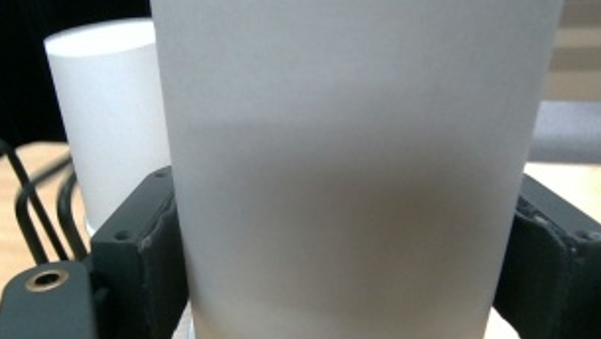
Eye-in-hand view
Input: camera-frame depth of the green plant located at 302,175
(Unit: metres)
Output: No green plant in this image.
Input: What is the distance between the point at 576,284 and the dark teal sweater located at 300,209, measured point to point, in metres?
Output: No dark teal sweater visible.
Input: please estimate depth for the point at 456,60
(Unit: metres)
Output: 0.047
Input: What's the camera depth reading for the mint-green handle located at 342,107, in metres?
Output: Not visible.
